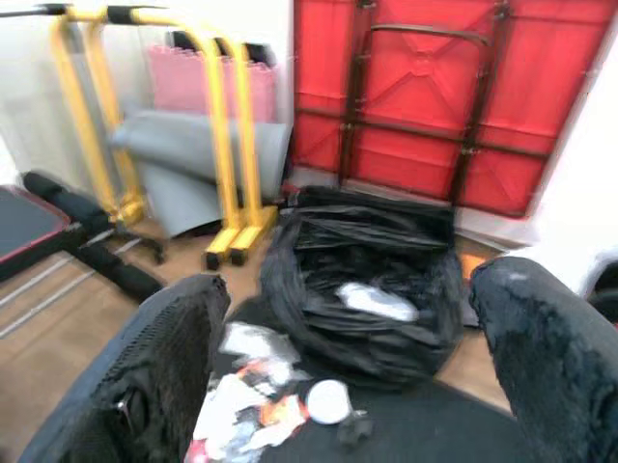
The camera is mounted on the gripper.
For this image, determine the depth of the bag at x=363, y=288.
104 cm
Estimate depth: the surface at x=437, y=216.
110 cm
What's the z-distance of the surface at x=332, y=406 from the camera?
93 cm
How far off is the surface at x=289, y=372 from the bag at x=363, y=288?
29 cm
Estimate the depth separation of the surface at x=289, y=372 relative to the surface at x=507, y=345.
92 cm
Which is further into the scene, the surface at x=339, y=310 or the surface at x=243, y=95?
The surface at x=243, y=95
depth of the surface at x=393, y=246
104 cm
The surface at x=339, y=310 to the surface at x=437, y=216, how far?
40 cm
